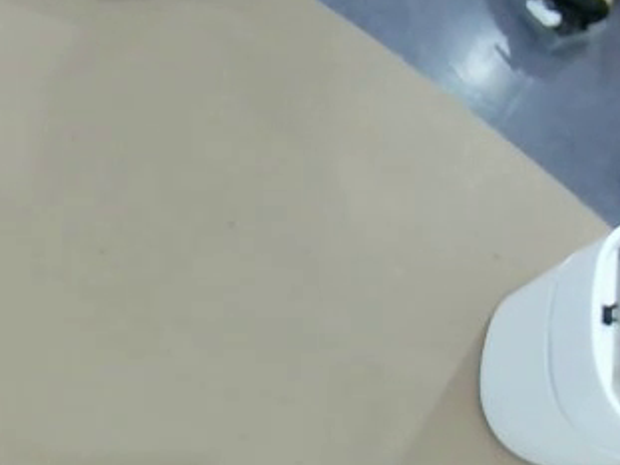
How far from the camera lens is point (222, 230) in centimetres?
48.7

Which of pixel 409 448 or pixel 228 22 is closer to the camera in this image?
pixel 409 448

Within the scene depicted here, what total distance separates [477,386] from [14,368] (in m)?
0.312

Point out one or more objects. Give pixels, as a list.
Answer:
- white bin [611,368]

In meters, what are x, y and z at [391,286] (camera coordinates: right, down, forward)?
(0.057, 0.037, 0.503)

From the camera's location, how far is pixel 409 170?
54.2cm

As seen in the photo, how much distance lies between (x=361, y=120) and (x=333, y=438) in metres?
0.237

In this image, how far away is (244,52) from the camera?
546 mm

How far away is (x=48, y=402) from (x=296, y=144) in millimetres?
250

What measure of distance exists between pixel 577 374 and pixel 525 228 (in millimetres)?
191

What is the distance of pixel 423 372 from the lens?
0.486 meters

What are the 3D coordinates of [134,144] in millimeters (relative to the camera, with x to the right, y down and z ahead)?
(-122, -63, 495)

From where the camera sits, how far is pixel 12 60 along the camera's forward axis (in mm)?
496

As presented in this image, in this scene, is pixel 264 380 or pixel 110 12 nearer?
pixel 264 380

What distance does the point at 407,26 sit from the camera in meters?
1.785

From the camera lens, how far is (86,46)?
0.515 m

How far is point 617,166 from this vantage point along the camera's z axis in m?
1.805
